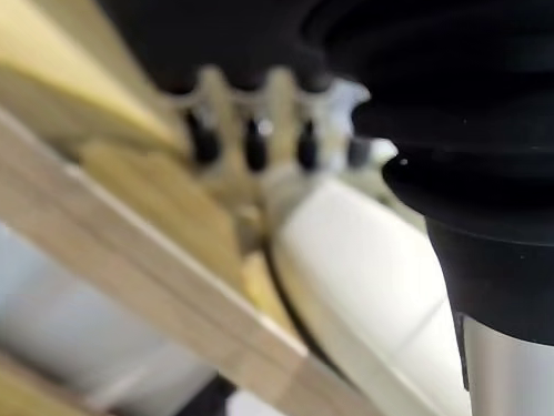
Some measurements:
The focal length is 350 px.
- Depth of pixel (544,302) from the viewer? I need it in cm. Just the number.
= 6.7
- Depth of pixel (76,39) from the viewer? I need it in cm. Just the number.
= 14.7
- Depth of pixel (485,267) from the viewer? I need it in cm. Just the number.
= 7.2
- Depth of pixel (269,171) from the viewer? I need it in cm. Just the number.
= 16.8
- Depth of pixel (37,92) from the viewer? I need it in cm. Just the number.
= 12.8
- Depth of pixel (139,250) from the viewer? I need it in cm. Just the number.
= 12.7
